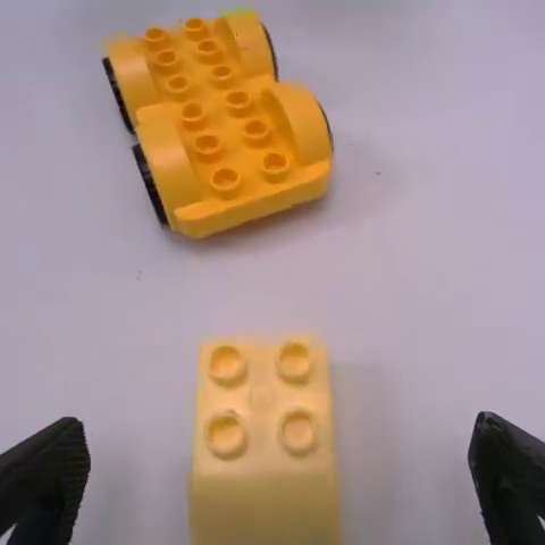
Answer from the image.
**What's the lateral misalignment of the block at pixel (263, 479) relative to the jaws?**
My estimate is 0.3 cm to the left.

